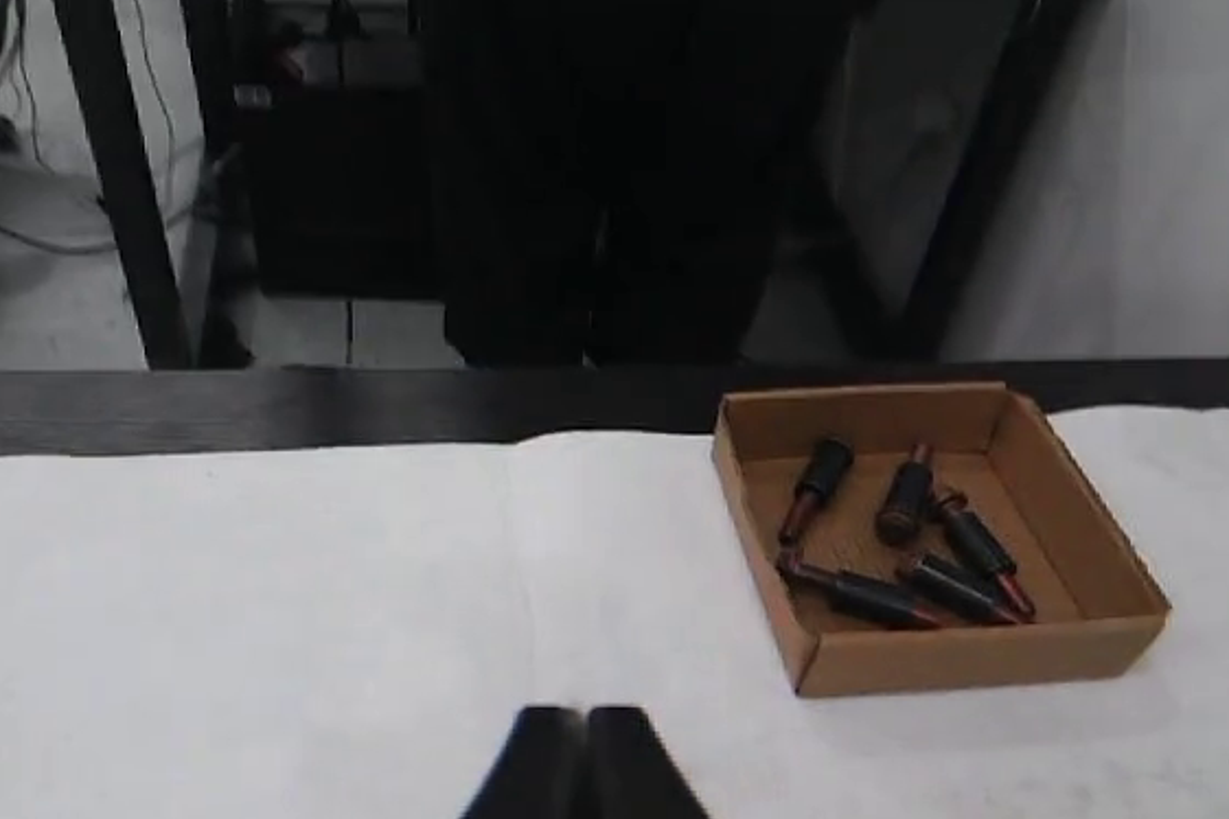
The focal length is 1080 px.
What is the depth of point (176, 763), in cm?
41.3
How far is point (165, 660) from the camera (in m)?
0.446
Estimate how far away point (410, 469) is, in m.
0.538
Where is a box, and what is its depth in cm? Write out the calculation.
Location: (978, 655)
Edges: (743, 548), (1117, 523)
Size in pixels = √((1117 − 743)² + (548 − 523)²) = 375 px
Real size ≈ 16.8 cm
Depth = focal length × real size ÷ size in pixels = 1080 × 16.8 ÷ 375 = 48.4 cm
